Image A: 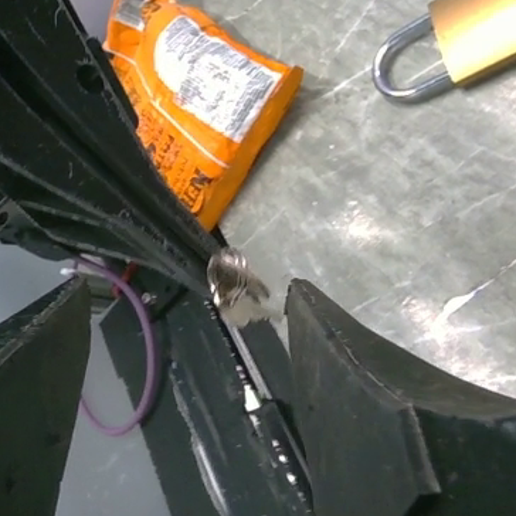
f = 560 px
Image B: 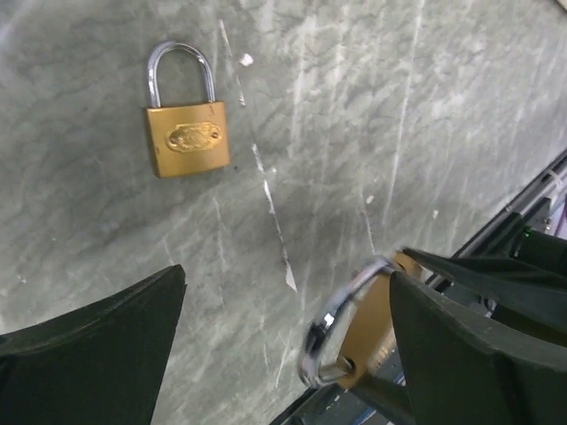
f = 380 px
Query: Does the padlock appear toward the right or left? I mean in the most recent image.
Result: left
